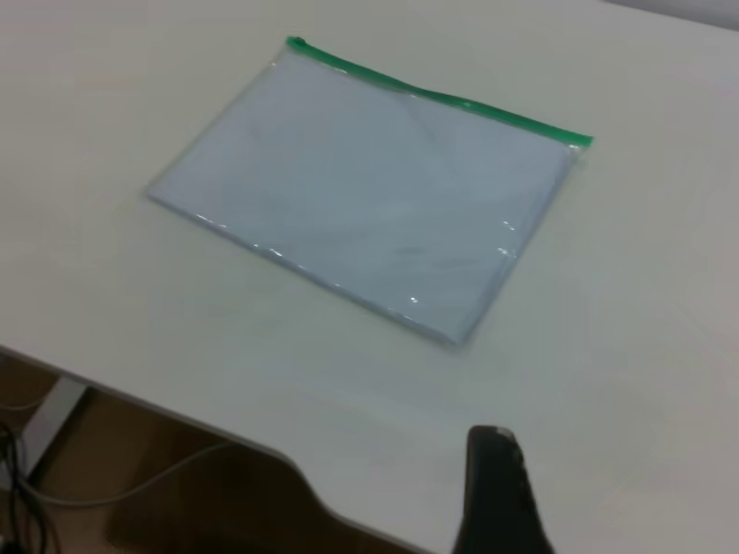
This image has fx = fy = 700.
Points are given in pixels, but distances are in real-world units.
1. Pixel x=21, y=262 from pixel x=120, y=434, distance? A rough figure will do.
0.84 m
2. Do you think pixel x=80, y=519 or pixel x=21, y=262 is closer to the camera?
pixel x=21, y=262
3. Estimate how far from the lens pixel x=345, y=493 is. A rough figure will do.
0.47 m
